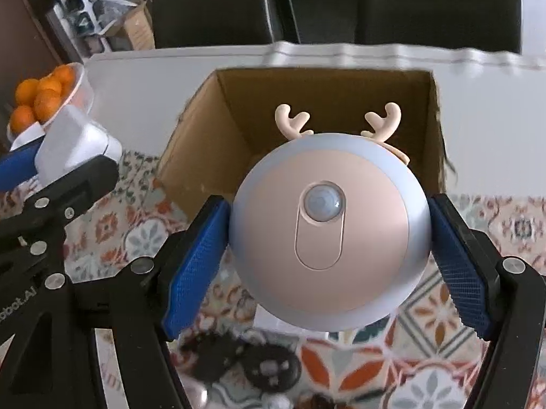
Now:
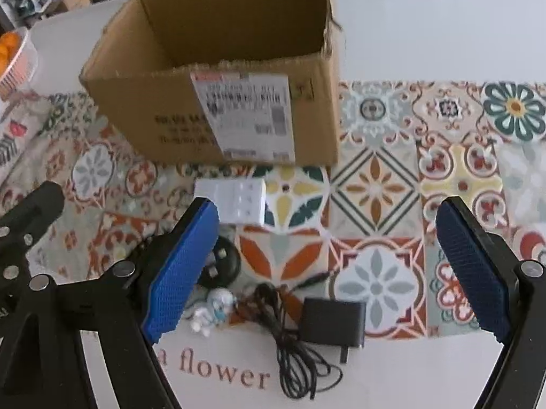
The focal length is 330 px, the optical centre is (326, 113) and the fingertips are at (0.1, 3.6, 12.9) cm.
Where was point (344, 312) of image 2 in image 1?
out of view
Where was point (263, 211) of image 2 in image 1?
[328, 325]
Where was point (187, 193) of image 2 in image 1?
[250, 296]
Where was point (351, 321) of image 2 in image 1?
out of view
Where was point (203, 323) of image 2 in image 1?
out of view
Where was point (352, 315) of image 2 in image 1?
out of view
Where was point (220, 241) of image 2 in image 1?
[281, 350]
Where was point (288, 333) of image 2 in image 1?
out of view
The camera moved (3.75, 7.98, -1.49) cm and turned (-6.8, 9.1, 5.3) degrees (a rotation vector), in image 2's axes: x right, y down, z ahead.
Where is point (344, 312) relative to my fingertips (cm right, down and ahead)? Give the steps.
In image 1: out of view, so can't triangulate
Depth ≈ 23.2 cm
Right of the camera ≈ 1.5 cm
Down from the camera ≈ 16.1 cm
Offset = (right, down, depth) - fingertips = (1.5, 16.1, 23.2) - (0.1, 3.6, 12.9) = (1.4, 12.5, 10.3) cm
Would the fingertips close on that exact spot? no
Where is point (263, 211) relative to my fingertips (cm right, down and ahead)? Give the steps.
In image 1: (328, 325)
Lens distortion: too large to triangulate
Depth ≈ 30.8 cm
Right of the camera ≈ -6.2 cm
Down from the camera ≈ 9.6 cm
Offset = (right, down, depth) - fingertips = (-6.2, 9.6, 30.8) - (0.1, 3.6, 12.9) = (-6.3, 6.0, 17.9) cm
Would the fingertips close on that exact spot? no
